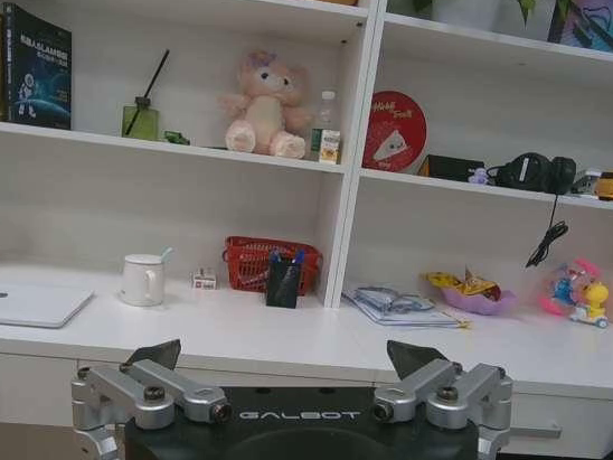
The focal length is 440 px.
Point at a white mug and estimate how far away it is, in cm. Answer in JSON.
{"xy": [143, 280], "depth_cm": 90.3}
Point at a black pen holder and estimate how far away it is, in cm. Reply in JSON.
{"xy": [282, 282], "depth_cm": 102.2}
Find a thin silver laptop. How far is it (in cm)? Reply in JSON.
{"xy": [1, 303], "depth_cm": 79.3}
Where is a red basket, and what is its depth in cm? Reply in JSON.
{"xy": [247, 265], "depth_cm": 111.1}
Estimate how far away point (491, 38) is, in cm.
97.8
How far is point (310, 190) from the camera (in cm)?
126.6
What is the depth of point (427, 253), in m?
1.329
